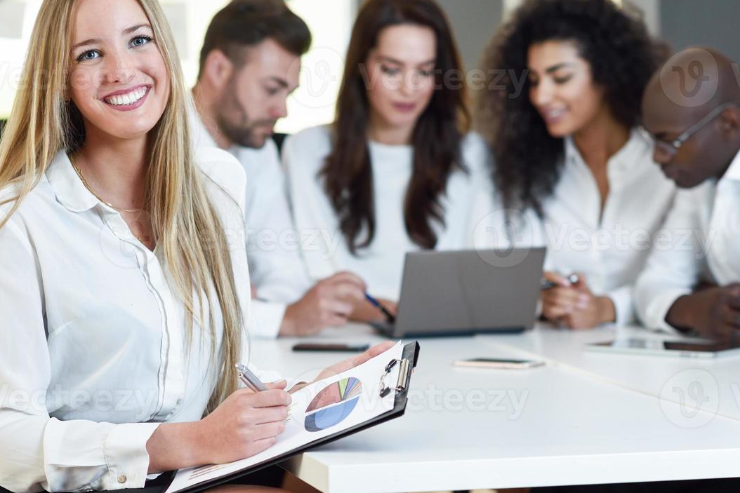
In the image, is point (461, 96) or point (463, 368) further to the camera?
point (461, 96)

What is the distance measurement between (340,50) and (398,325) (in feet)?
13.8

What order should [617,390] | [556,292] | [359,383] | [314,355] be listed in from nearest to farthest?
1. [359,383]
2. [617,390]
3. [314,355]
4. [556,292]

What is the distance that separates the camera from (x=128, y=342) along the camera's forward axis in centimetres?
147

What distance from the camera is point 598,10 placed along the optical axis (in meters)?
3.05

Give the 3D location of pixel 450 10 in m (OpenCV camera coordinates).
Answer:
(0.45, -1.33, 6.26)

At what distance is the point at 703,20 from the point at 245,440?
11.9 ft

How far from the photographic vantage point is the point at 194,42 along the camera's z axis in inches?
244

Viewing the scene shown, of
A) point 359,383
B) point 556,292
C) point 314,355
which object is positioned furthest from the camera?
point 556,292

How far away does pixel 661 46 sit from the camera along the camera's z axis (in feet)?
10.3

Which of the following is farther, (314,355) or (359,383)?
(314,355)

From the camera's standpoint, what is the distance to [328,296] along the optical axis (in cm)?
241

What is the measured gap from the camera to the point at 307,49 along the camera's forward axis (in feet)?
9.90

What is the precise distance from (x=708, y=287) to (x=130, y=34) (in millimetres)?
1563

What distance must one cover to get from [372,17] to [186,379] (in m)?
1.58

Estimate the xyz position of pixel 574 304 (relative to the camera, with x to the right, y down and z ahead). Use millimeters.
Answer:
(473, 133, 2560)

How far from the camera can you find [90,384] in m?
1.46

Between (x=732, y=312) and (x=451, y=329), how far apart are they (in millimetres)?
584

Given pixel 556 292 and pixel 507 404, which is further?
pixel 556 292

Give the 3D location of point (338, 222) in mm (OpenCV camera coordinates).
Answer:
(-80, -61, 2817)

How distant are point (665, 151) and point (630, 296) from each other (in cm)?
39

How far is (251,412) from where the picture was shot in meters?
1.30

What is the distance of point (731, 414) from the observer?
1.50 metres
